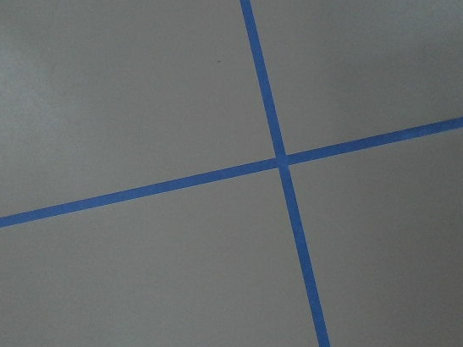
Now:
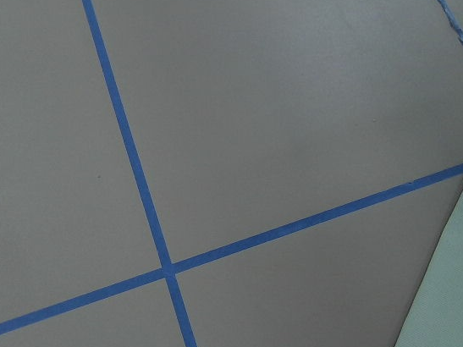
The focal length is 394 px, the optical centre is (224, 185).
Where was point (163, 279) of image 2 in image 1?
[276, 169]
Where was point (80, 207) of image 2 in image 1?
[200, 91]
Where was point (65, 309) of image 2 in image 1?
[181, 185]
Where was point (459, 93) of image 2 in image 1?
out of view
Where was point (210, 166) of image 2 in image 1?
[334, 60]
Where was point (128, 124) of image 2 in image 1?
[252, 10]
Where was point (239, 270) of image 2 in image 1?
[354, 169]
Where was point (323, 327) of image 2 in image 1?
[436, 235]
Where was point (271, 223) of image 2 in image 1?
[393, 125]
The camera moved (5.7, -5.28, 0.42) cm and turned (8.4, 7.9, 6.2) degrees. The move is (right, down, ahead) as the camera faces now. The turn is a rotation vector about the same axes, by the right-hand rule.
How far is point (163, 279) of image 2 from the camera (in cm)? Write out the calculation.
In image 1: (276, 169)
Lens distortion: small
Corrected for the turn = (276, 169) rotated by (-8.4, -7.9, -6.2) degrees = (223, 224)
Disparity in x = 223 - 163 = 60 px
Pixels from centre = 223 - 224 = -1 px
Depth = (focal length * move right - pixels from centre * move ahead) / disparity = (394 * 5.7 - (-1) * 0.42) / 60 = (2245.8 - (-0.42)) / 60 = 2246.22 / 60 = 37.4 cm
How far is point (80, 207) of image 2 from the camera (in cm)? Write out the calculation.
In image 1: (200, 91)
Lens distortion: small
Corrected for the turn = (200, 91) rotated by (-8.4, -7.9, -6.2) degrees = (139, 155)
Disparity in x = 139 - 80 = 59 px
Pixels from centre = 139 - 224 = -85 px
Depth = (focal length * move right - pixels from centre * move ahead) / disparity = (394 * 5.7 - (-85) * 0.42) / 59 = (2245.8 - (-35.7)) / 59 = 2281.5 / 59 = 38.7 cm
